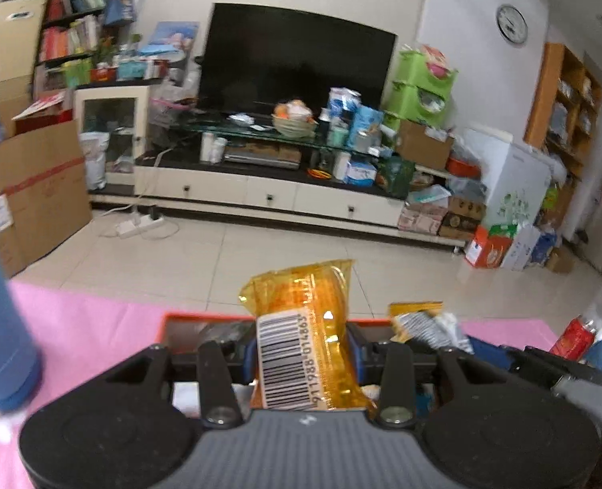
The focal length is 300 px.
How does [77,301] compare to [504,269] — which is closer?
[77,301]

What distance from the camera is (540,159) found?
4.498 feet

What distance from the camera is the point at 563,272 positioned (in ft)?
6.155

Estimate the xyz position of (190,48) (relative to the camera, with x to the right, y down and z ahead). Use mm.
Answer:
(-703, -1237, 1496)

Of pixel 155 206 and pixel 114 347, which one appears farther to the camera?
pixel 155 206

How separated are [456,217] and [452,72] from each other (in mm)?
904

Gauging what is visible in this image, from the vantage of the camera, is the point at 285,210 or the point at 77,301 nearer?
the point at 77,301

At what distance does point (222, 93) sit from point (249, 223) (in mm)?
730

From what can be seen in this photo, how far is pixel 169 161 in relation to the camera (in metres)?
1.304

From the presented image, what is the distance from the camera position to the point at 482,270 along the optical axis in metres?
1.579

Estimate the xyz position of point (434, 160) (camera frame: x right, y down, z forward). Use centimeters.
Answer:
(73.6, -47.0, 149.4)

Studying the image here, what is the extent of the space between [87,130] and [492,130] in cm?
233.8

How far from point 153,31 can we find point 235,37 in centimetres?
68.6

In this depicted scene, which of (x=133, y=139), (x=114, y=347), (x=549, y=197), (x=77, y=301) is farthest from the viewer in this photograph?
(x=549, y=197)

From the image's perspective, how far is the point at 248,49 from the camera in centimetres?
131.6

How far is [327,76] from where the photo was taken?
4.599 ft

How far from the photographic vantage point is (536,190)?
1.499 metres

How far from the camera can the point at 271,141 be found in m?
1.426

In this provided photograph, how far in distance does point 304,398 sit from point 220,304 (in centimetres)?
93.0

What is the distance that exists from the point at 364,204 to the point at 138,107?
1.245m

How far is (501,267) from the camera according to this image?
1661mm

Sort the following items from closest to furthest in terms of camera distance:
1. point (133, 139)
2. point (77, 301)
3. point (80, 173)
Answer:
1. point (77, 301)
2. point (80, 173)
3. point (133, 139)

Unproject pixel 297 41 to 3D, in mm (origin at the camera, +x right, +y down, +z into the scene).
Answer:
(-29, -1061, 1300)
